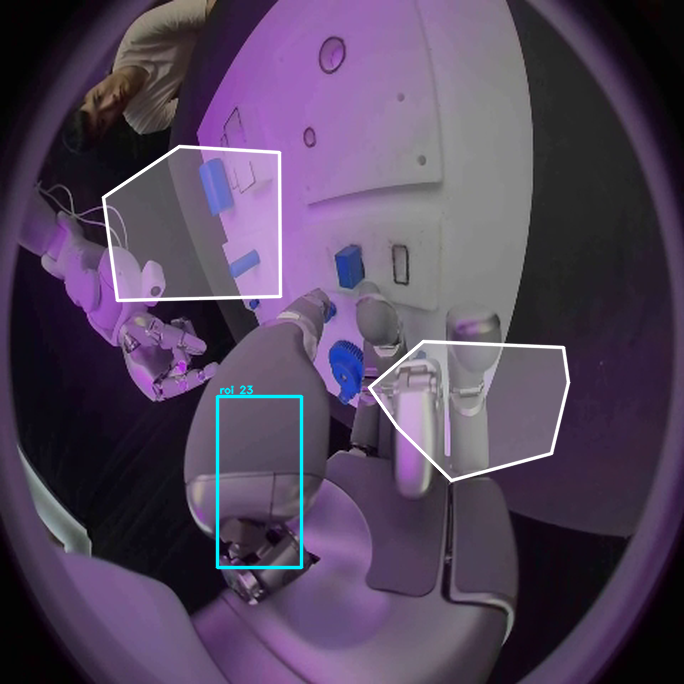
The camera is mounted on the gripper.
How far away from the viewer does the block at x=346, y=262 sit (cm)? ~12.6 cm
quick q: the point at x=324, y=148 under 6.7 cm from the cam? no
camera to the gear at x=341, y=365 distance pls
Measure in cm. ~21.0 cm
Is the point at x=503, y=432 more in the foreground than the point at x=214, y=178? yes
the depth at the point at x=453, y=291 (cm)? ~11.4 cm
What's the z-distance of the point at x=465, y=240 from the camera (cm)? ~9.4 cm
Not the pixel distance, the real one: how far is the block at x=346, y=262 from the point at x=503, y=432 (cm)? ~18.9 cm
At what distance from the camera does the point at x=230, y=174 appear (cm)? ~17.0 cm
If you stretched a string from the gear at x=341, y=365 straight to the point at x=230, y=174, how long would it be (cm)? ~22.6 cm
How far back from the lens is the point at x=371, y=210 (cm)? ~11.9 cm
